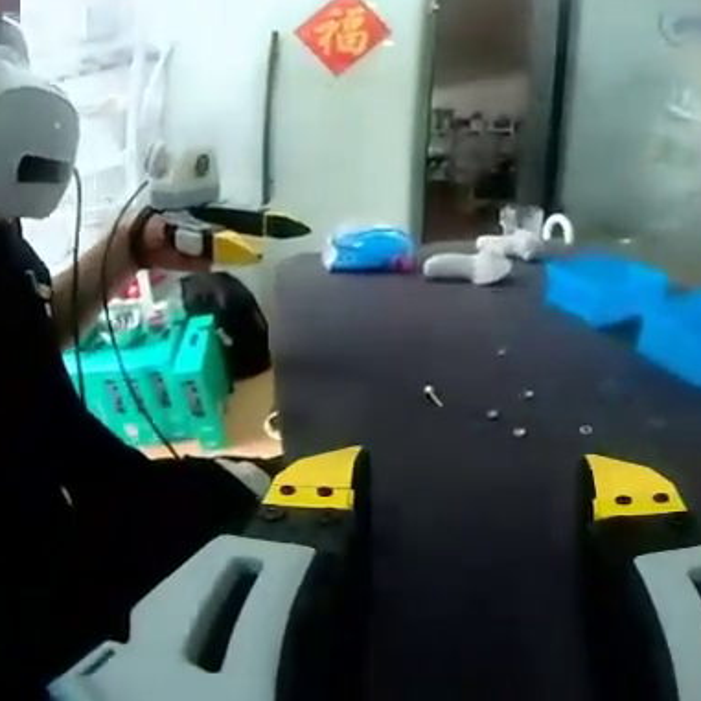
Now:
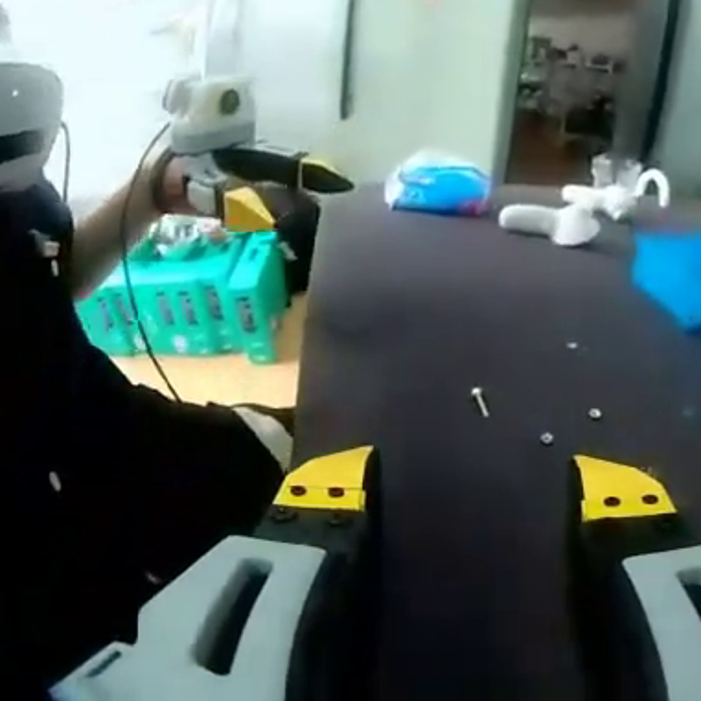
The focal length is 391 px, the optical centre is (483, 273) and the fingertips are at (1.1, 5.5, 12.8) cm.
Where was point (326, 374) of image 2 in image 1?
[303, 396]
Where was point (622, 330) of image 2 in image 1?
[542, 336]
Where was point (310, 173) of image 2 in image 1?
[273, 223]
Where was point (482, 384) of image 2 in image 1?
[433, 384]
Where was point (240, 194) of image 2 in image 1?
[226, 235]
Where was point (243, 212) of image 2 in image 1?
[232, 248]
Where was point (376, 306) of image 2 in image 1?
[334, 343]
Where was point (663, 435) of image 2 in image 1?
[588, 403]
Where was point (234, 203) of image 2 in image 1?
[223, 242]
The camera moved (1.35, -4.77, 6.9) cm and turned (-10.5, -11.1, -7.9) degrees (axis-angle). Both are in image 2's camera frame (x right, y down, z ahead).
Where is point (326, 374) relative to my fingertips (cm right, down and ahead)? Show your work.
Match in image 1: (303, 396)
Lens distortion: large, but it mostly cancels out here
Corrected for the turn = (303, 396) rotated by (10.5, 11.1, 7.9) degrees = (384, 297)
Parallax in y = 297 − 374 = -77 px
Pixels from centre = 297 − 273 = 24 px
Depth = (focal length × move down − pixels from centre × move ahead) / parallax = (391 × (-4.77) − 24 × 6.9) / (-77) = (-1865.07 − 165.6) / (-77) = -2030.67 / (-77) = 26.4 cm
Right of the camera ≈ -11.6 cm
Down from the camera ≈ 7.5 cm
Offset = (right, down, depth) − fingertips = (-11.6, 7.5, 26.4) − (1.1, 5.5, 12.8) = (-12.7, 2.0, 13.6) cm
Between the fingers? no
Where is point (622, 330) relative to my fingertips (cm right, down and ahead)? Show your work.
Match in image 1: (542, 336)
Lens distortion: small
Corrected for the turn = (542, 336) rotated by (10.5, 11.1, 7.9) degrees = (617, 278)
Parallax in y = 278 − 330 = -52 px
Pixels from centre = 278 − 273 = 5 px
Depth = (focal length × move down − pixels from centre × move ahead) / parallax = (391 × (-4.77) − 5 × 6.9) / (-52) = (-1865.07 − 34.5) / (-52) = -1899.57 / (-52) = 36.5 cm
Right of the camera ≈ 13.7 cm
Down from the camera ≈ 5.6 cm
Offset = (right, down, depth) − fingertips = (13.7, 5.6, 36.5) − (1.1, 5.5, 12.8) = (12.6, 0.1, 23.7) cm
Between the fingers? no
